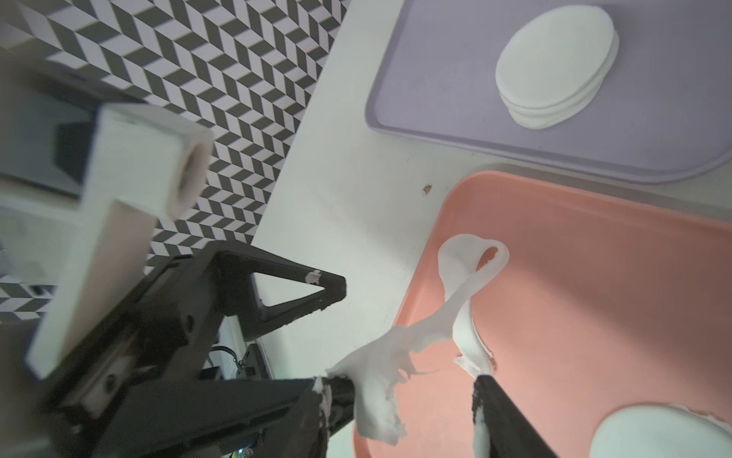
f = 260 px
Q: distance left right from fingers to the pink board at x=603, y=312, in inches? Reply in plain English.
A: The horizontal offset in the image from the tool tip to the pink board at x=603, y=312 is 4.8 in to the right.
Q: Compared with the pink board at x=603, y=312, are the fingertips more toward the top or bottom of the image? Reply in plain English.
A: The fingertips are nearer the bottom of the image than the pink board at x=603, y=312.
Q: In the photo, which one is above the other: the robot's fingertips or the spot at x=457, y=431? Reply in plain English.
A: The robot's fingertips appear above the spot at x=457, y=431 in the photo.
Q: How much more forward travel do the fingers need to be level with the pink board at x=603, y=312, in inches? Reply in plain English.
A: Looking down the gripper's axis, the fingertips are behind the pink board at x=603, y=312 by 2.0 in.
